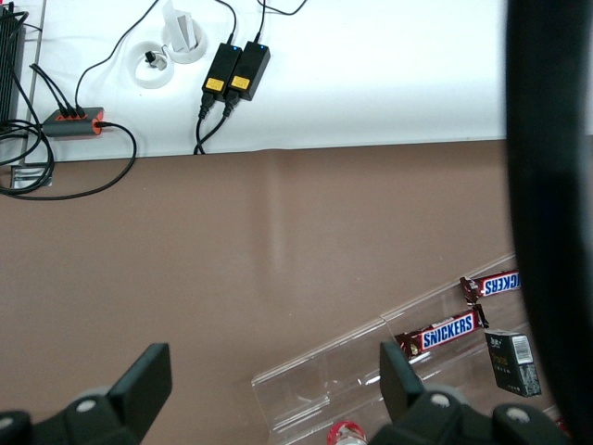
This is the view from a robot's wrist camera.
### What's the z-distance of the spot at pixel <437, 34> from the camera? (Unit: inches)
Somewhere near 28.1in.

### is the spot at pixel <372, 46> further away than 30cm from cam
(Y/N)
Y

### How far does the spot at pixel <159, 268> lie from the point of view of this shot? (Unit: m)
I'd estimate 0.599m.

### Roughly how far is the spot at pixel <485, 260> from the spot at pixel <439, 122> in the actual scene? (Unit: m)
Around 0.264m, point to point.

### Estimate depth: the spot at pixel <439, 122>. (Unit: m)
Approximately 0.683m.

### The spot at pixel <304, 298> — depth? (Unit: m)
Approximately 0.586m.

